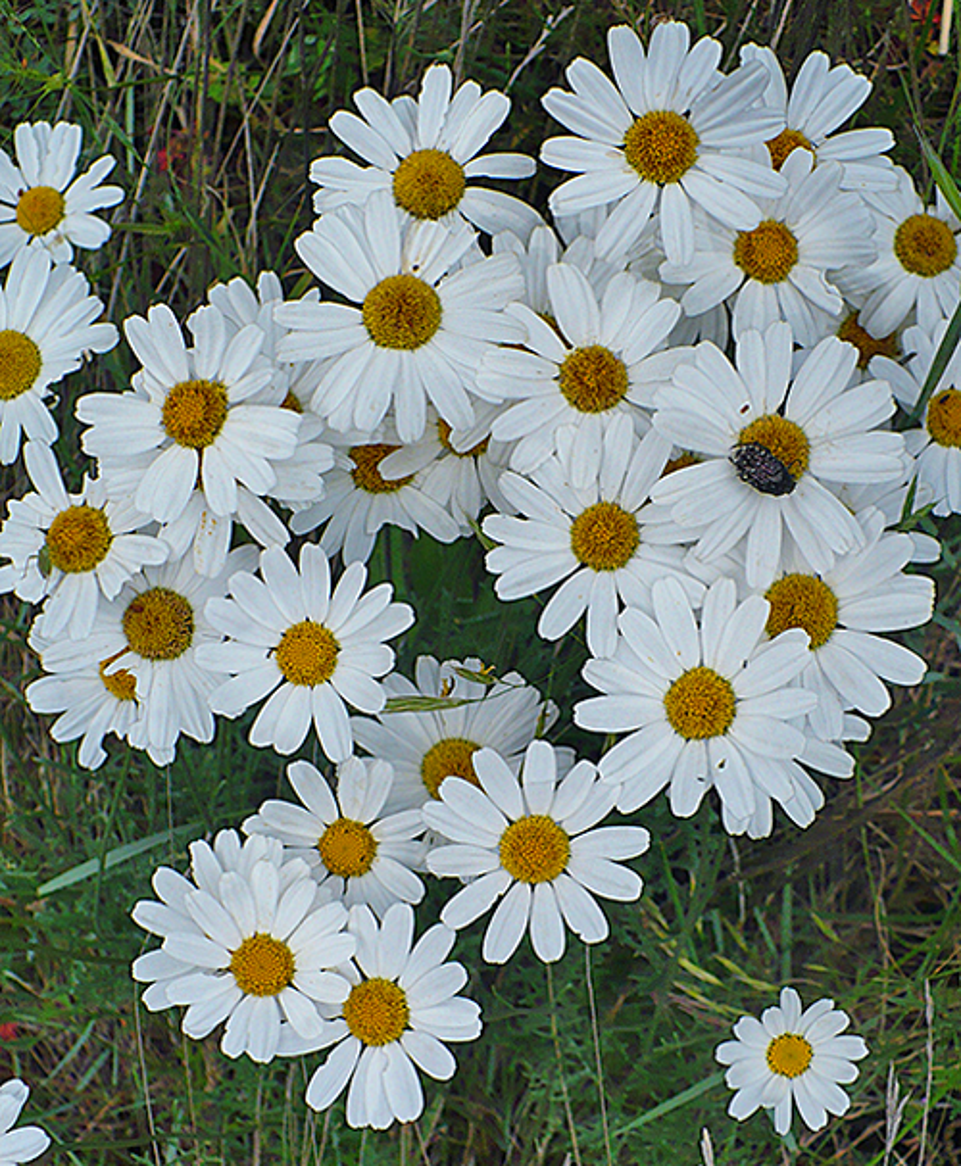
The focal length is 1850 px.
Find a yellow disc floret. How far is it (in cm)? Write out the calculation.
Pixel: (402, 312)
Endpoints: (364, 319), (439, 304)
Apparent size = √((439 - 364)² + (319 - 304)²) = 76 px
Real size ≈ 1.1 cm
Depth = focal length · real size / apparent size = 1850 · 1.1 / 76 = 26.8 cm
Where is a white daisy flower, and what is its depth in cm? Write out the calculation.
Pixel: (773, 448)
Endpoints: (710, 559), (835, 337)
Apparent size = √((835 - 710)² + (559 - 337)²) = 255 px
Real size ≈ 3.6 cm
Depth = focal length · real size / apparent size = 1850 · 3.6 / 255 = 26.1 cm
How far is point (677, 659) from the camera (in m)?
0.261
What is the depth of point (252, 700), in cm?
26.8
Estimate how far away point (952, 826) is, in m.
0.345
